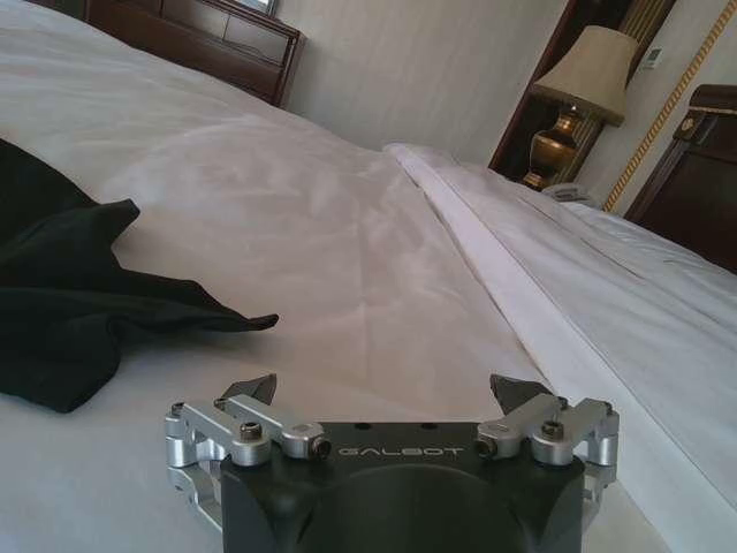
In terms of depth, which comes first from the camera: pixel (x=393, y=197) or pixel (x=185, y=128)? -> pixel (x=185, y=128)
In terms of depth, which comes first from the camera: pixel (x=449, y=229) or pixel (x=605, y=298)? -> pixel (x=605, y=298)
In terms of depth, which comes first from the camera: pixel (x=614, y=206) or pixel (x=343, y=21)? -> pixel (x=614, y=206)
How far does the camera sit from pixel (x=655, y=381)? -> 32.9 centimeters
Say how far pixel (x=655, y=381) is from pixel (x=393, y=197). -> 51.2 centimeters
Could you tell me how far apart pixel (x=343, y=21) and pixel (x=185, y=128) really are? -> 277.9 centimeters
